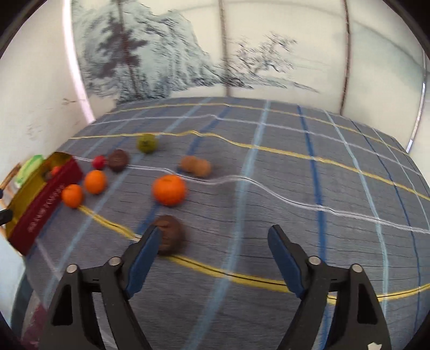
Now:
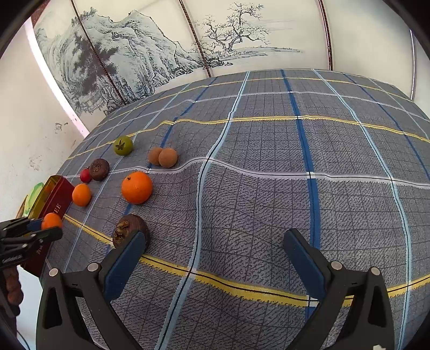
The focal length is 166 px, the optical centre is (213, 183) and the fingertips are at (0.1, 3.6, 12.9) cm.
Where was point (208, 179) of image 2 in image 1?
[247, 197]
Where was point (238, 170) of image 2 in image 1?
[270, 193]
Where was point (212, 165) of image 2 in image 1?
[251, 185]
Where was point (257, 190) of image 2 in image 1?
[282, 212]
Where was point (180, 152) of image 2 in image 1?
[213, 166]
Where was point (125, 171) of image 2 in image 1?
[150, 169]
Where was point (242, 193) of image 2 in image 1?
[273, 212]
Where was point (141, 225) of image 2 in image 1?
[178, 227]
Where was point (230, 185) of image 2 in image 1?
[265, 205]
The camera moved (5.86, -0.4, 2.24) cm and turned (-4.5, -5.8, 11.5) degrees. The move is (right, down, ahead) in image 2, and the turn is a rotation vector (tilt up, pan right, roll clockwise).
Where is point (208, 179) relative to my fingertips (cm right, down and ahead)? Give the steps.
Same point in image 1: (247, 197)
Lens distortion: small
Corrected for the turn = (247, 197) rotated by (4.5, 5.8, -11.5) degrees = (266, 175)
Shift in x = 266 - 208 = 58 px
Pixels from centre = 266 - 213 = 53 px
Depth = (focal length * move right - pixels from centre * move ahead) / shift = (166 * 5.86 - 53 * 2.24) / 58 = (972.76 - 118.72) / 58 = 854.04 / 58 = 14.7 cm
Right of the camera = (x - centre x) * depth / focal length = (208 - 213) * 14.7 / 166 = -0.4 cm
Down from the camera = (y - centre y) * depth / focal length = (179 - 183) * 14.7 / 166 = -0.4 cm
From the fingertips = (right, down, depth) - fingertips = (-0.4, -0.4, 14.7) - (0.1, 3.6, 12.9) = (-0.5, -4.0, 1.8) cm
Between the fingers? no
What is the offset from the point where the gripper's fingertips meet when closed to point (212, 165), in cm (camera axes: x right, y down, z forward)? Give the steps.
Same point in image 1: (251, 185)
Lens distortion: small
Corrected for the turn = (251, 185) rotated by (4.5, 5.8, -11.5) degrees = (268, 162)
Shift in x = 268 - 212 = 56 px
Pixels from centre = 268 - 213 = 55 px
Depth = (focal length * move right - pixels from centre * move ahead) / shift = (166 * 5.86 - 55 * 2.24) / 56 = (972.76 - 123.2) / 56 = 849.56 / 56 = 15.2 cm
Right of the camera = (x - centre x) * depth / focal length = (212 - 213) * 15.2 / 166 = -0.1 cm
Down from the camera = (y - centre y) * depth / focal length = (165 - 183) * 15.2 / 166 = -1.6 cm
From the fingertips = (right, down, depth) - fingertips = (-0.1, -1.6, 15.2) - (0.1, 3.6, 12.9) = (-0.2, -5.2, 2.3) cm
Between the fingers? no
